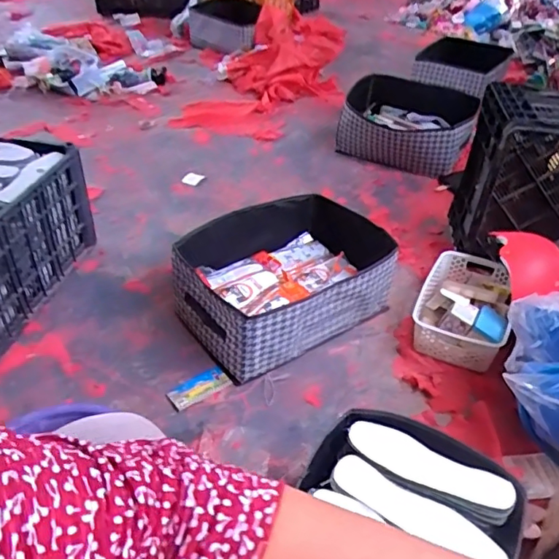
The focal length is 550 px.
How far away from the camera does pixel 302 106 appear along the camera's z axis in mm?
2171

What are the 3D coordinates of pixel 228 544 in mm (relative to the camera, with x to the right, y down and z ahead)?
(-26, 135, 280)

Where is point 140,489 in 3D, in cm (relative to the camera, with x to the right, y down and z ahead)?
(-7.2, 10.8, 28.2)

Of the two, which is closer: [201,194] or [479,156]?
[479,156]

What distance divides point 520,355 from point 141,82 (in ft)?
6.928

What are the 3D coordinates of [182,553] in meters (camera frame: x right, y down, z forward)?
(-0.049, 0.139, 0.278)

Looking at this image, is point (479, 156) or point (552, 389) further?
point (479, 156)

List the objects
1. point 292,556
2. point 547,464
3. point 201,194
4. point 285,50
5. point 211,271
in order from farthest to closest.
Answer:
point 285,50, point 201,194, point 211,271, point 547,464, point 292,556

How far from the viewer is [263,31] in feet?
8.343

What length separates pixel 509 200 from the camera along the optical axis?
128.5 centimetres

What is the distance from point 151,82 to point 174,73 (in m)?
0.196

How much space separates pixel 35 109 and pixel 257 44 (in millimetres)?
1062

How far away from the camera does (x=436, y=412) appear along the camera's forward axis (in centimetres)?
108.7

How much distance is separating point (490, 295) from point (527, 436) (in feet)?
1.099

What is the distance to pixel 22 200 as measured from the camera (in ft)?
3.929

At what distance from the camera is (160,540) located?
281 mm

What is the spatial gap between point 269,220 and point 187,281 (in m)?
0.297

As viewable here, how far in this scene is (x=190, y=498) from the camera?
29.3 cm

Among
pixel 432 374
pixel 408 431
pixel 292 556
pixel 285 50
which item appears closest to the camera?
pixel 292 556

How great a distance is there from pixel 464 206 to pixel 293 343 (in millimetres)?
641

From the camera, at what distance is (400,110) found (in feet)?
6.585

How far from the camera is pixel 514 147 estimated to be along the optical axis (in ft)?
3.930

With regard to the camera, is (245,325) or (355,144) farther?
(355,144)
